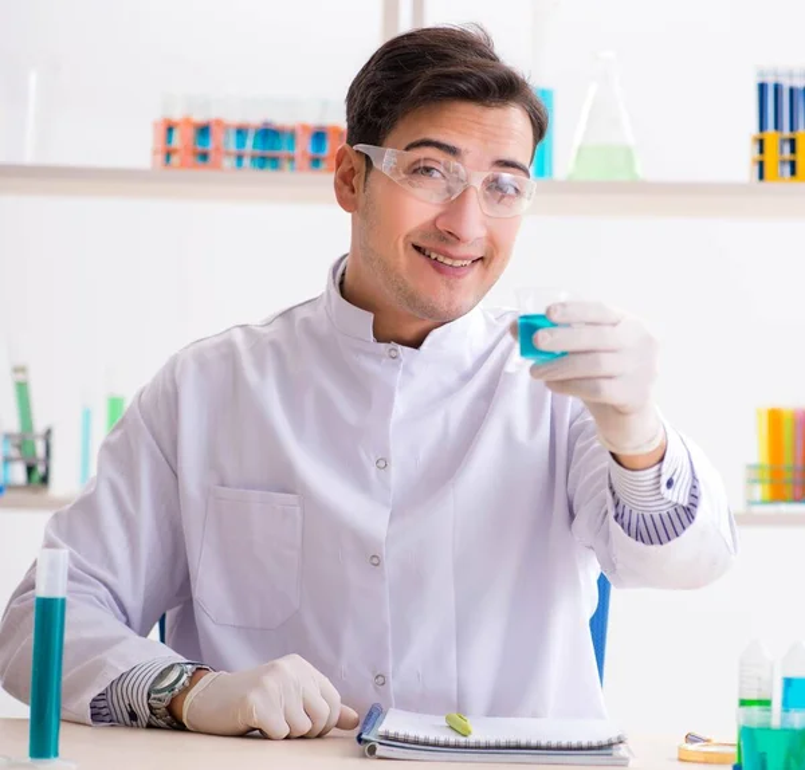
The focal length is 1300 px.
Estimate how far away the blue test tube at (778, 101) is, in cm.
254.7
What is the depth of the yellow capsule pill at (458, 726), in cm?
140.2
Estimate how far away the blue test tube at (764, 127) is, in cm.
255.1
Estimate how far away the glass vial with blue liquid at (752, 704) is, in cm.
124.8
